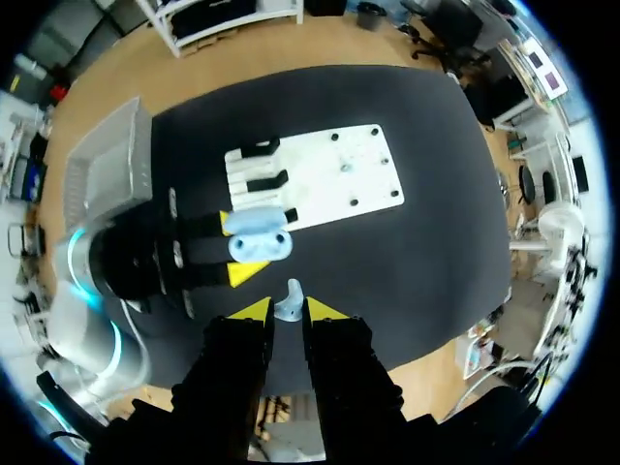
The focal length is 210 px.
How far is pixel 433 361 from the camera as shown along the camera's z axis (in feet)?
3.07

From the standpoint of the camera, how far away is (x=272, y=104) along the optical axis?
0.35m

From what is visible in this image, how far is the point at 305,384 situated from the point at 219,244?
12.84 inches

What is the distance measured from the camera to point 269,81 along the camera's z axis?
350 millimetres

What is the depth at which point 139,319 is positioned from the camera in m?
0.33

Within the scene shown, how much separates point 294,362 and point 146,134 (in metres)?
0.57

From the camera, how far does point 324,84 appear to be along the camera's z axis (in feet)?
1.14

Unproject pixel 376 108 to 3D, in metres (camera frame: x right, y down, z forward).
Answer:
(0.161, -0.238, 0.345)

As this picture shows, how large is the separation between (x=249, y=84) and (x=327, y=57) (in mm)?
1263

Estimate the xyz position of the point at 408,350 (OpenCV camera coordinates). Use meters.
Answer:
(0.233, 0.259, 0.325)

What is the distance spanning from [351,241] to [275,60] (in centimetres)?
148.5

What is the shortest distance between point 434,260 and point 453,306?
0.440ft

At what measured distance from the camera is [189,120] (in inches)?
13.73

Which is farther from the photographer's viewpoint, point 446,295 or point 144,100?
point 144,100

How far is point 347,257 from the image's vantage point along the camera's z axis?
33.5 cm

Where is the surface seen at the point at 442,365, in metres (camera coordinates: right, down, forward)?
(1.046, 1.005, 0.931)

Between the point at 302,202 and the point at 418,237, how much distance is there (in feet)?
0.73

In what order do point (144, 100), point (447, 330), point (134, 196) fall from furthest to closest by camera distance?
point (144, 100) > point (447, 330) > point (134, 196)

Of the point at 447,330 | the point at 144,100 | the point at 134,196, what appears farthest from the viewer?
the point at 144,100

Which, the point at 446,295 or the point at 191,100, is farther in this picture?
the point at 191,100

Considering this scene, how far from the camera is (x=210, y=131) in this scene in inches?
13.64

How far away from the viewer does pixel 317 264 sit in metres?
0.34
